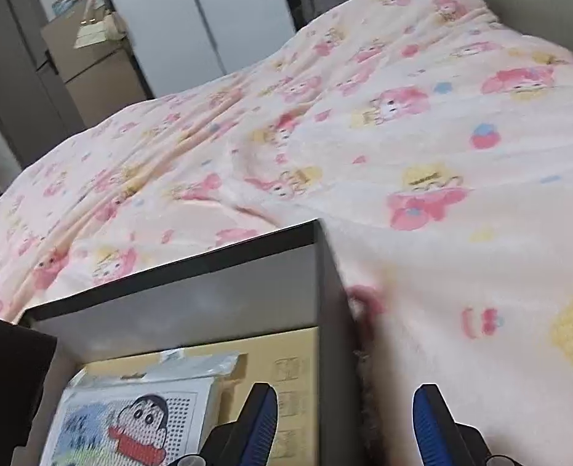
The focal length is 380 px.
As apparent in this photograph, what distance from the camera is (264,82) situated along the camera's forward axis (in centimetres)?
82.5

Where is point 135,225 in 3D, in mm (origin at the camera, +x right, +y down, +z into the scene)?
(-211, -16, 506)

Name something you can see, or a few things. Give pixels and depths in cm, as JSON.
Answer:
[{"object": "pink blanket", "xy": [533, 218], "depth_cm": 20.1}]

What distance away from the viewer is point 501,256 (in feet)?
0.656

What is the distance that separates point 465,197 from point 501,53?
0.307 m

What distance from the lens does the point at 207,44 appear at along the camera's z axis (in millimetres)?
1554

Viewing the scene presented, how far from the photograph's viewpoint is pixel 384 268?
0.258 meters

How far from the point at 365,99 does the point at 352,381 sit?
39.4 cm

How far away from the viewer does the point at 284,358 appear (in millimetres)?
244

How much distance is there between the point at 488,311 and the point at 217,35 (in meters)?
1.691

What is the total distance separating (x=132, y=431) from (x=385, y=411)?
166 millimetres

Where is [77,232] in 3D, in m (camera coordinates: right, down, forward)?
(-0.353, -0.014, 0.577)

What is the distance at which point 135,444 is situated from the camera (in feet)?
0.682

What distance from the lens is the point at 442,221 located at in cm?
25.4

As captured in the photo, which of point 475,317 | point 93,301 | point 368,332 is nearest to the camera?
point 475,317

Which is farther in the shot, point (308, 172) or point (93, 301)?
point (308, 172)

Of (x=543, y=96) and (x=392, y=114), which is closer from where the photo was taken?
(x=543, y=96)

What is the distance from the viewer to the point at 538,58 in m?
0.370
